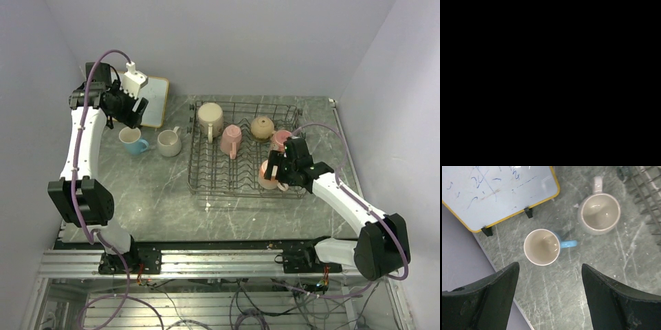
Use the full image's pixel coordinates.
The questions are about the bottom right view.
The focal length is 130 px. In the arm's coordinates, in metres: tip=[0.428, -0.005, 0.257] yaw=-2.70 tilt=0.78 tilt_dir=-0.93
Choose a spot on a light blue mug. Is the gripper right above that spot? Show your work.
Light blue mug: pixel (542, 247)
Where the gripper would land: (570, 246)
Gap right in the picture ≈ -0.083 m
Gap up in the picture ≈ -0.004 m
Picture right, in the arm's axes = (cos(yaw), sin(yaw)) = (cos(-2.70), sin(-2.70)) = (-0.904, -0.427)
Picture up, in the arm's axes = (-sin(yaw), cos(yaw)) = (0.427, -0.904)
Move = gap right × picture right + gap up × picture up = -0.083 × (-0.904, -0.427) + (-0.004) × (0.427, -0.904) = (0.073, 0.039) m
Target = tip + move = (0.428, -0.005) + (0.073, 0.039) = (0.501, 0.034) m
Length of the move = √(0.073² + 0.039²) = 0.083 m
Lined up (within 0.02 m)? 0.083 ≥ 0.02, so no
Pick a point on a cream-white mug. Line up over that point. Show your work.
Cream-white mug: pixel (599, 212)
Where the gripper would land: (570, 246)
Gap right in the picture ≈ 0.077 m
Gap up in the picture ≈ 0.093 m
Picture right, in the arm's axes = (cos(yaw), sin(yaw)) = (cos(-2.70), sin(-2.70)) = (-0.904, -0.427)
Picture up, in the arm's axes = (-sin(yaw), cos(yaw)) = (0.427, -0.904)
Move = gap right × picture right + gap up × picture up = 0.077 × (-0.904, -0.427) + 0.093 × (0.427, -0.904) = (-0.030, -0.117) m
Target = tip + move = (0.428, -0.005) + (-0.030, -0.117) = (0.398, -0.122) m
Length of the move = √((-0.030)² + (-0.117)²) = 0.121 m
Lined up before moving (within 0.02 m)? 0.121 ≥ 0.02, so no
